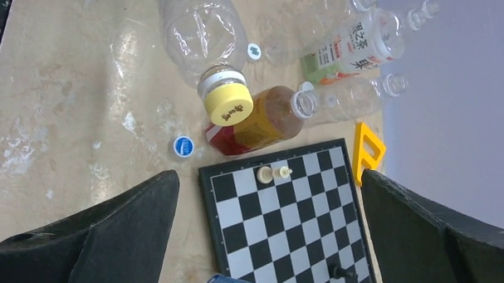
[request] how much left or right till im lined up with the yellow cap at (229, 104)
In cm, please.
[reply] Laterally, the yellow cap at (229, 104) lies away from the gripper tips by 2.5 cm left.
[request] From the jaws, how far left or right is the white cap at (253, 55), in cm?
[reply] The side-to-side move that centers the gripper on the white cap at (253, 55) is 3.0 cm left.
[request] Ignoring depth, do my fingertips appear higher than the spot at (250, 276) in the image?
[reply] Yes.
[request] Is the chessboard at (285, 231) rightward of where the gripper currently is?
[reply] yes
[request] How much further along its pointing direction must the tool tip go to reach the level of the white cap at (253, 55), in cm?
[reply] Counting only the direction the gripper points, the white cap at (253, 55) is ahead of the jaw tips by 37.3 cm.
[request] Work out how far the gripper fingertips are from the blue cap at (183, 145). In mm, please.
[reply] From the end effector fingertips to the blue cap at (183, 145) it is 309 mm.
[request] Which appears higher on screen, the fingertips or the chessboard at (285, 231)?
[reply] The fingertips are higher in the image.
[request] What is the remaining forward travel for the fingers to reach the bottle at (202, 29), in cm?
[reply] Along where the gripper points, the separation between its tips and the bottle at (202, 29) is 10.8 cm.
